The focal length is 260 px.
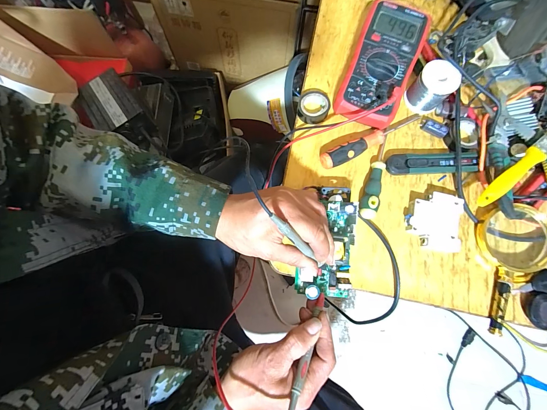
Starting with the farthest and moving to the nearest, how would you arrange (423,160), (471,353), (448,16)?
(471,353)
(448,16)
(423,160)

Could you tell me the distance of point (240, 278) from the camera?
0.82 metres

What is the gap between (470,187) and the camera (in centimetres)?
37.4

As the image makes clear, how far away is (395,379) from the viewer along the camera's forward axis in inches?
32.17

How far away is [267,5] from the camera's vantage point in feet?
2.04

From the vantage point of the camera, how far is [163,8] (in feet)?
2.19

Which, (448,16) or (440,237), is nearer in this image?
(440,237)

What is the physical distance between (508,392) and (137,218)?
1.15 metres

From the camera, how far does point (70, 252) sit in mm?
274

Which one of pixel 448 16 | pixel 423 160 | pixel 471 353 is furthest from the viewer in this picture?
pixel 471 353

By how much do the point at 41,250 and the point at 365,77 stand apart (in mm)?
431

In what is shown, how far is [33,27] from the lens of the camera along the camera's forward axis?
62.2cm

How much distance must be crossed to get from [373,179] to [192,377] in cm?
35.8

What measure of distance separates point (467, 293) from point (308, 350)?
232 mm

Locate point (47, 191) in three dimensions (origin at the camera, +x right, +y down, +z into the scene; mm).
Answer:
(-232, -14, 265)

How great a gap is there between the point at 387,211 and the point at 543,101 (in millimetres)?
279

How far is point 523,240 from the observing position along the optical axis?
13.80 inches

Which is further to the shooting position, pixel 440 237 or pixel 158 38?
pixel 158 38

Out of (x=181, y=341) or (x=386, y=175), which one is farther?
(x=386, y=175)

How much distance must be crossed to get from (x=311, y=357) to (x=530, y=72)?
52.0 cm

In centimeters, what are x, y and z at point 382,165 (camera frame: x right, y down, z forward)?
(15.3, -5.6, 36.4)

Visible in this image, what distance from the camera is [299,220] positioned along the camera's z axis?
25.8cm

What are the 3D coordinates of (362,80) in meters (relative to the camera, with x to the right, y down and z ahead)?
(0.126, -0.177, 0.365)
